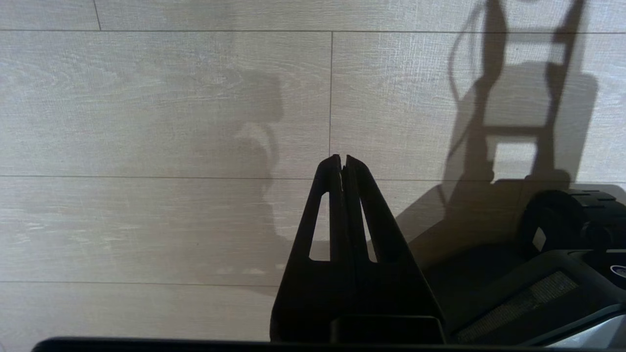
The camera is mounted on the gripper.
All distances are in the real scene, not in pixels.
I'd like to know the distance between the spot at <557, 205> and the spot at <304, 131>. Answer: 34.7 cm.
How far does the camera sit from the spot at <304, 131>? Answer: 43.9 cm.
How far is the spot at <557, 205> from me, looking through this camera? Answer: 41.2 cm.
